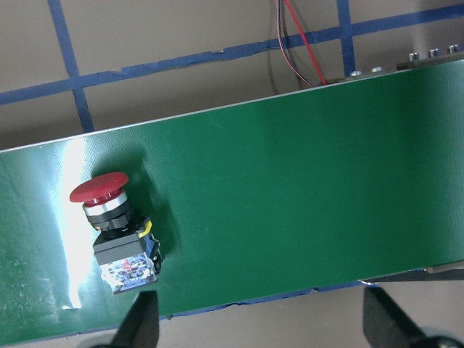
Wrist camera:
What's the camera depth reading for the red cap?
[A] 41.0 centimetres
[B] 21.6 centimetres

B

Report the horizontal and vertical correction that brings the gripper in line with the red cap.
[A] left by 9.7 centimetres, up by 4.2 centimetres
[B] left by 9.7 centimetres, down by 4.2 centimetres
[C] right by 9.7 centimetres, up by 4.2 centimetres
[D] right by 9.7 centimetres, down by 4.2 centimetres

A

